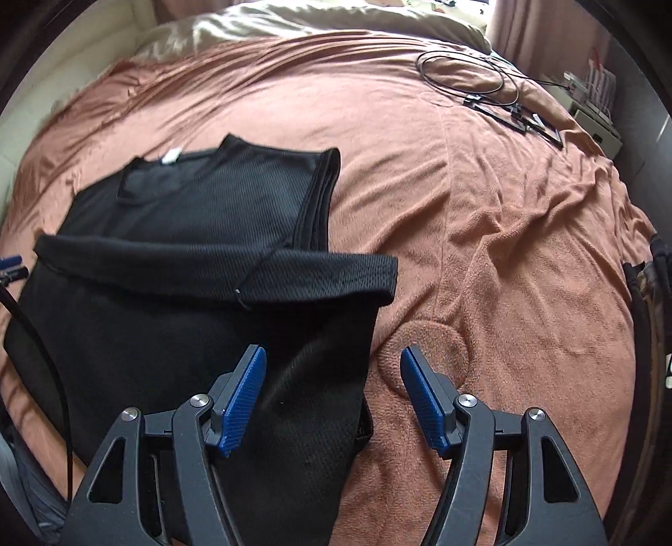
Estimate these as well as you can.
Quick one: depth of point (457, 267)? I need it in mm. 178 mm.
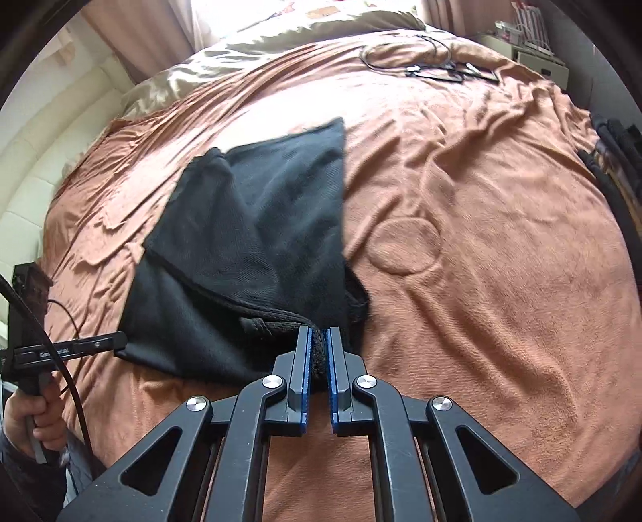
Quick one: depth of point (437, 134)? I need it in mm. 245 mm.
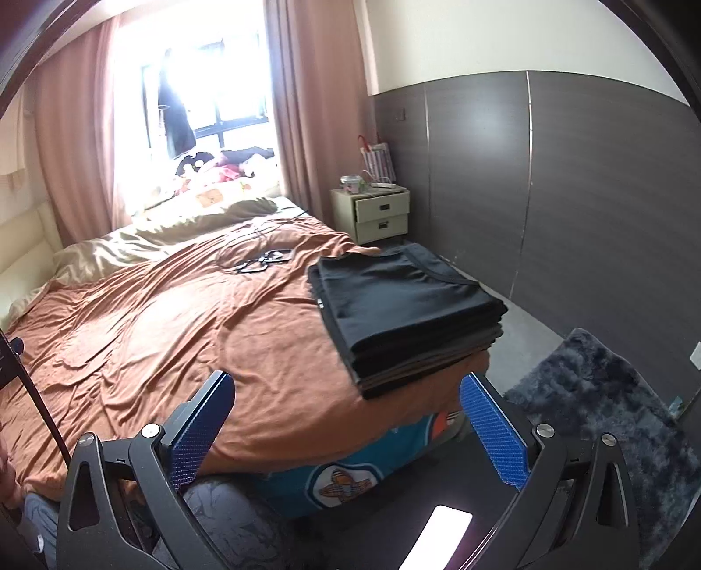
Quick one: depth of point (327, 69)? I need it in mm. 1522 mm.
